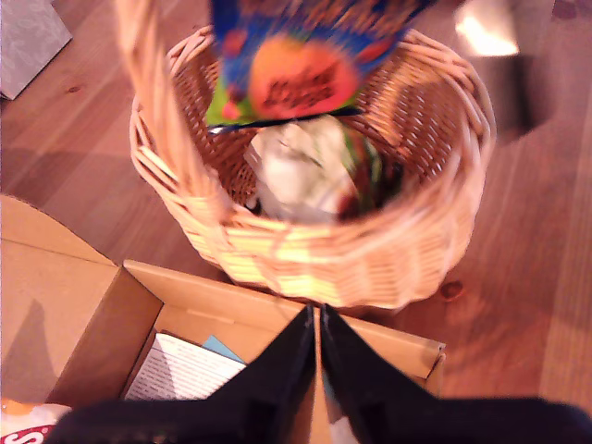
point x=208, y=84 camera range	12.1 inches
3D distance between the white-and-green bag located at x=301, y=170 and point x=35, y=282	7.3 inches
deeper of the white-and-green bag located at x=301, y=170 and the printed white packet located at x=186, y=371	the printed white packet
